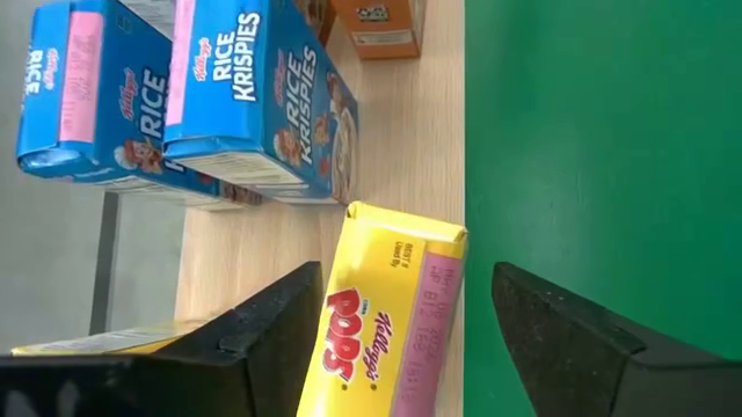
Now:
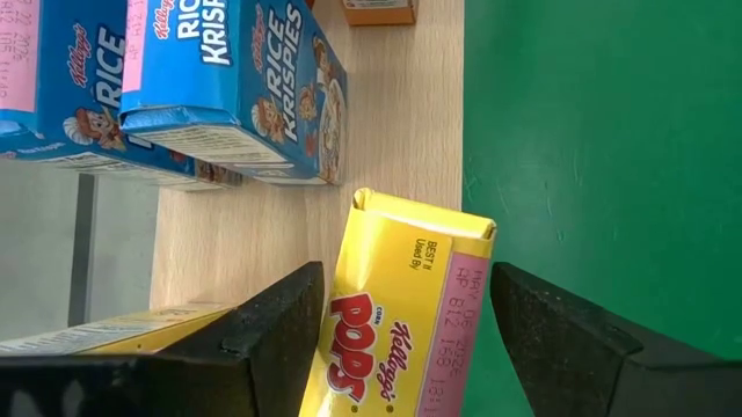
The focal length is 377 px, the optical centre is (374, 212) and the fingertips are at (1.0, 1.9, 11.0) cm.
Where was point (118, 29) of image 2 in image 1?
[160, 70]
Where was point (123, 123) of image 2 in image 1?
[165, 151]
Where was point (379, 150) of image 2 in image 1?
[388, 171]
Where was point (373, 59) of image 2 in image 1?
[382, 89]
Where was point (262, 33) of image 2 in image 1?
[283, 72]
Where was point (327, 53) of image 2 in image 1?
[339, 85]
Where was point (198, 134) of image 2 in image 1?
[227, 160]
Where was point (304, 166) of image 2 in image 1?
[318, 186]
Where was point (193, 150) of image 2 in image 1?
[221, 173]
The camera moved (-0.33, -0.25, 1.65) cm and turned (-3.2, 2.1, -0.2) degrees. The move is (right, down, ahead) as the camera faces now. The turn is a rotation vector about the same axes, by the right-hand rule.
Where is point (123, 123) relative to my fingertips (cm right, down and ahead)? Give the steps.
In image 1: (165, 151)
Lens distortion: small
With the camera's turn undone = (165, 151) rotated by (3.2, -2.1, 0.2) degrees = (144, 127)
Disparity in x = 144 − 123 = 21 px
Pixels from centre = 144 − 374 = -230 px
Depth = (focal length × move right − pixels from centre × move ahead) ÷ disparity = (377 × (-0.33) − (-230) × 1.65) ÷ 21 = (-124.41 − (-379.5)) ÷ 21 = 255.09 ÷ 21 = 12.1 cm
Right of the camera = (x − centre x) × depth ÷ focal length = (123 − 374) × 12.1 ÷ 377 = -8.1 cm
Down from the camera = (y − centre y) × depth ÷ focal length = (123 − 212) × 12.1 ÷ 377 = -2.9 cm
Offset = (right, down, depth) − fingertips = (-8.1, -2.9, 12.1) − (1.0, 1.9, 11.0) = (-9.1, -4.8, 1.1) cm
Would the fingertips close on that exact spot? no
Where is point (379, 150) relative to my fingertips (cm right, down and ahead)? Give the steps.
In image 1: (388, 171)
Lens distortion: small
With the camera's turn undone = (388, 171) rotated by (3.2, -2.1, 0.2) degrees = (374, 150)
Disparity in x = 374 − 379 = -5 px, too small to triangulate
Estimated depth ≈ 22.3 cm
Right of the camera = (x − centre x) × depth ÷ focal length = (379 − 374) × 22.3 ÷ 377 = 0.3 cm
Down from the camera = (y − centre y) × depth ÷ focal length = (150 − 212) × 22.3 ÷ 377 = -3.7 cm
Offset = (right, down, depth) − fingertips = (0.3, -3.7, 22.3) − (1.0, 1.9, 11.0) = (-0.7, -5.6, 11.3) cm
Would the fingertips close on that exact spot? no
